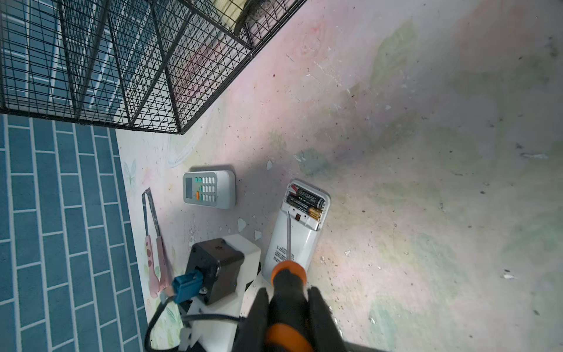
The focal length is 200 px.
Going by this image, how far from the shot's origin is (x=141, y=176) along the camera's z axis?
0.531 m

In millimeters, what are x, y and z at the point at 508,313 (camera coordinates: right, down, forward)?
(157, 85, 139)

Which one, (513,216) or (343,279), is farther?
(343,279)

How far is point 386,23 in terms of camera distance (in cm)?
17.7

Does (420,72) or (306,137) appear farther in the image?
(306,137)

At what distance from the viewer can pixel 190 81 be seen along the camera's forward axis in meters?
0.363

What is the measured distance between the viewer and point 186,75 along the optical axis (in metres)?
0.368

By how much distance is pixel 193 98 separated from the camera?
362 millimetres

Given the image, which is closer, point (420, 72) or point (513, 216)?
point (513, 216)

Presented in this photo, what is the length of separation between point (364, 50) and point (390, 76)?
0.037 meters

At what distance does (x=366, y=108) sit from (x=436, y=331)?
0.622ft

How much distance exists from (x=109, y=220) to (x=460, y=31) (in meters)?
0.839

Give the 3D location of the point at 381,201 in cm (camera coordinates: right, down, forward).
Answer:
(8.9, 1.5, 18.5)

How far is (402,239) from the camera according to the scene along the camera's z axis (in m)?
0.177

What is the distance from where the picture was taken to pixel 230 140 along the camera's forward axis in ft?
1.011

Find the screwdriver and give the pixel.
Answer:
[288,276]

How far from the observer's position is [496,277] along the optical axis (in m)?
0.142

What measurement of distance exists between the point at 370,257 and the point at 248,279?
0.118 meters
